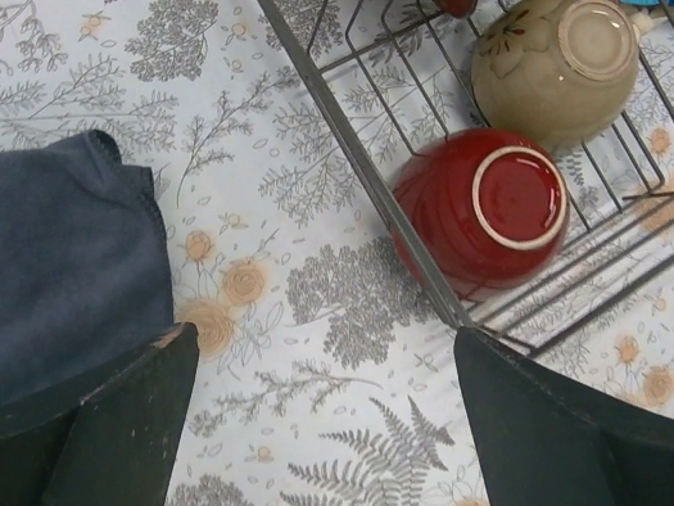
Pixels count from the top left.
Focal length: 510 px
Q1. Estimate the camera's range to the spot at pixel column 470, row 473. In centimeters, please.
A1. 35.8 cm

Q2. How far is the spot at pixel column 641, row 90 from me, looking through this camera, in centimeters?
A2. 41.7 cm

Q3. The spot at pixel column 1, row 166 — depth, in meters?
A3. 0.293 m

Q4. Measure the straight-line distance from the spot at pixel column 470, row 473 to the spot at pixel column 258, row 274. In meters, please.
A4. 0.209 m

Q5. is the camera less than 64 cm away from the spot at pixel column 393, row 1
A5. yep

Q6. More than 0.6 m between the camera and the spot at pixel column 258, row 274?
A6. nope

